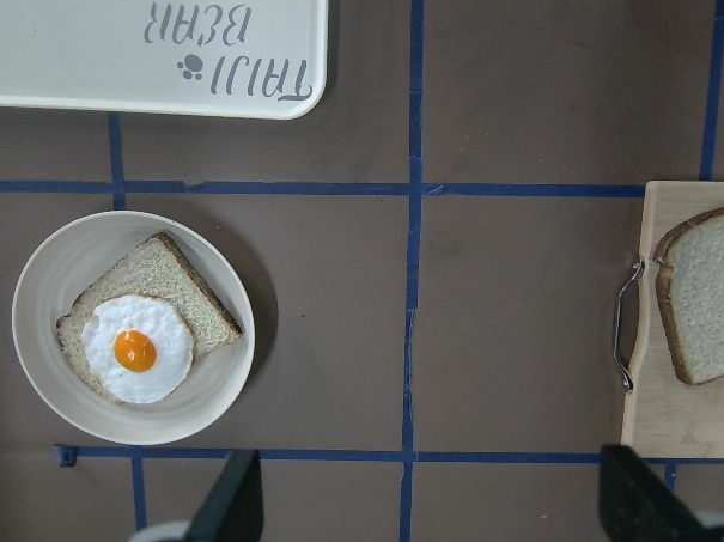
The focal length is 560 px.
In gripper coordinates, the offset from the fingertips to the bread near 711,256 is 244 mm right, 29 mm up and 284 mm forward.
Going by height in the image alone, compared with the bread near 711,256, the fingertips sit lower.
